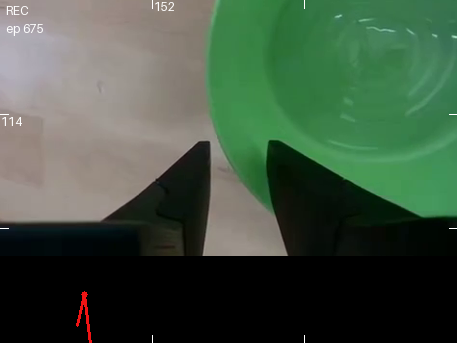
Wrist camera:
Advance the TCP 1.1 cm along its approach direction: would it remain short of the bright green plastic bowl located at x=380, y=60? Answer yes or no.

yes

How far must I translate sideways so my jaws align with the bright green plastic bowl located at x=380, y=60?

right: 5 cm

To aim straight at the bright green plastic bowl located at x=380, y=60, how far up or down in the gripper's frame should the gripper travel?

up: 3 cm

